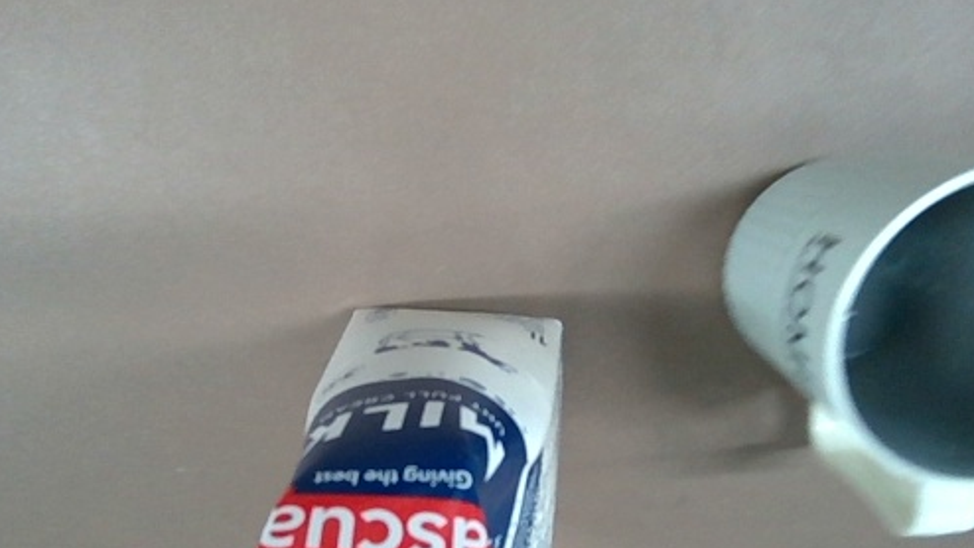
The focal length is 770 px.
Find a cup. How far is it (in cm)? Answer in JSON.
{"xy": [886, 280], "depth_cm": 26.3}
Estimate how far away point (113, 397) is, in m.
0.308
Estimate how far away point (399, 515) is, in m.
0.137
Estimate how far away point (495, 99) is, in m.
0.263
